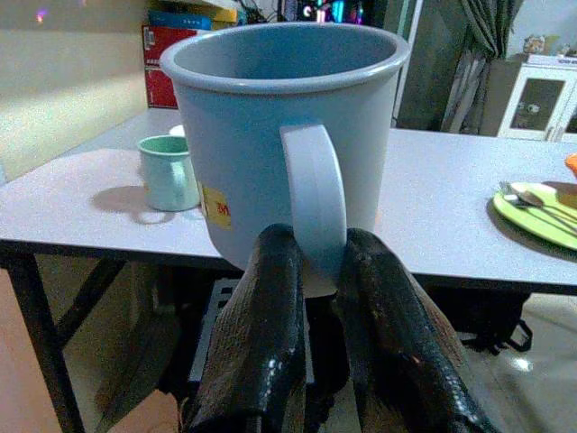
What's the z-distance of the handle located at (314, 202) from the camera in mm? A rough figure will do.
83
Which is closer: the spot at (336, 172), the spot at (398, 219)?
spot at (336, 172)
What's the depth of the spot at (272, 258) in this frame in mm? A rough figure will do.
78
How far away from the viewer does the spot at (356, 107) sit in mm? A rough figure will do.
99
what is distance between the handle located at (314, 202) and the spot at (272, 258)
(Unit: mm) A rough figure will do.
16
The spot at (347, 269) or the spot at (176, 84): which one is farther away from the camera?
spot at (176, 84)
